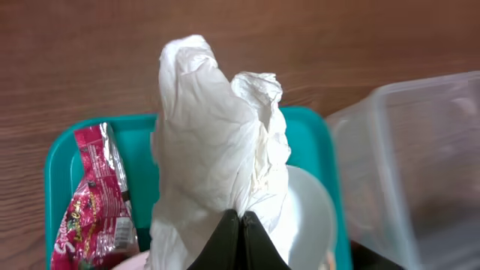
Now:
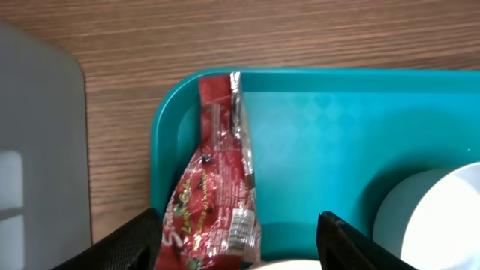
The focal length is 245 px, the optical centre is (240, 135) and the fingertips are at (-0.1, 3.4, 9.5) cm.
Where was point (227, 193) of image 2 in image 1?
[112, 207]
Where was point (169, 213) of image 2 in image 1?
[63, 228]
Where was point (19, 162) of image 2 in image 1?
out of view
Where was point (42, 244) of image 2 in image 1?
out of view
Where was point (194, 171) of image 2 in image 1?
[83, 194]
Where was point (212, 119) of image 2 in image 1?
[90, 156]
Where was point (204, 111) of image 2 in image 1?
[82, 151]
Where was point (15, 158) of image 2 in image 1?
out of view
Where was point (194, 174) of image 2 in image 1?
[83, 196]
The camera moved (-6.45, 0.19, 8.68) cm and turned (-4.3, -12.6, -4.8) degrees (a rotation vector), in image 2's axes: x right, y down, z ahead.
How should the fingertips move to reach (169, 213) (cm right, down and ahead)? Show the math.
In image 1: (63, 228)
Lens distortion: small, but there's too little parallax to triangulate reliably
Estimated depth ≈ 16.3 cm
Right of the camera = (x − centre x) × depth ÷ focal length = (169 − 240) × 16.3 ÷ 245 = -4.7 cm
Down from the camera = (y − centre y) × depth ÷ focal length = (213 − 135) × 16.3 ÷ 245 = 5.2 cm
Offset = (right, down, depth) − fingertips = (-4.7, 5.2, 16.3) − (-0.1, 3.4, 9.5) = (-4.6, 1.8, 6.8) cm
Is that point where the fingertips would close? no
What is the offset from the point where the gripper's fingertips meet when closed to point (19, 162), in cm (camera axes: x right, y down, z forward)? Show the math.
In image 1: out of view, so can't triangulate
Estimated depth ≈ 12.0 cm
Right of the camera ≈ -11.0 cm
Down from the camera ≈ 1.3 cm
Offset = (right, down, depth) − fingertips = (-11.0, 1.3, 12.0) − (-0.1, 3.4, 9.5) = (-10.9, -2.1, 2.5) cm
Is that point where the fingertips would close? no
